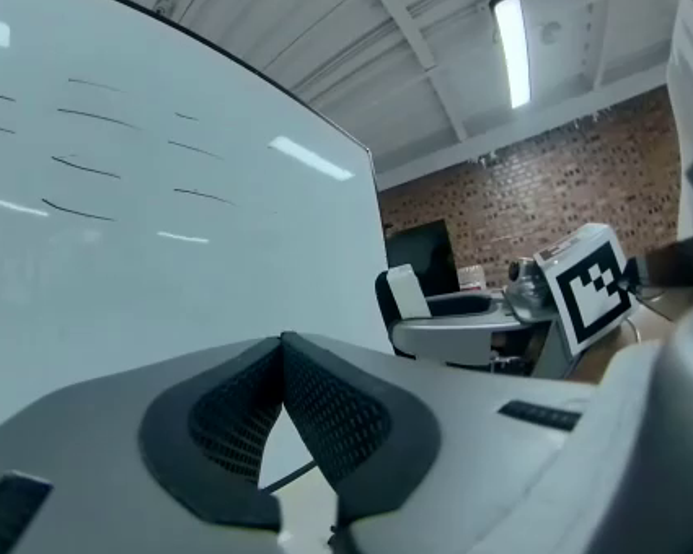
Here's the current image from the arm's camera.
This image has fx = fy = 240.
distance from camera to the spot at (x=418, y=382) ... 3.2 inches
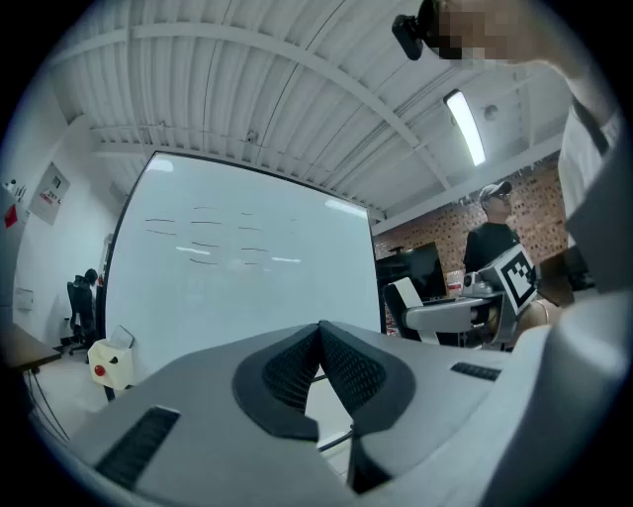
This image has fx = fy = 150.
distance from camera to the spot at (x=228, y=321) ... 16.3 inches
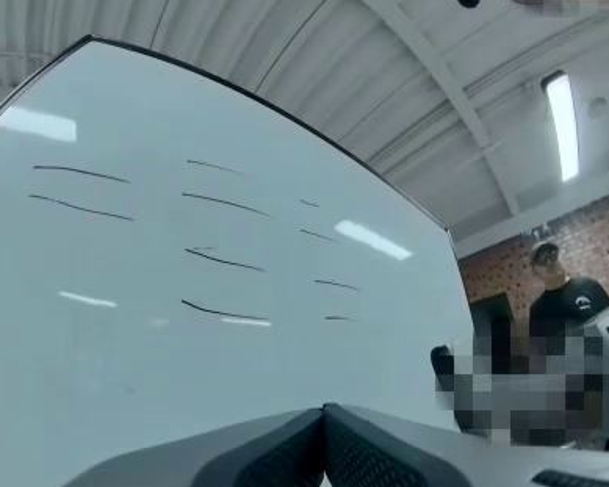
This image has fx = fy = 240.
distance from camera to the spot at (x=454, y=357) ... 6.4 inches
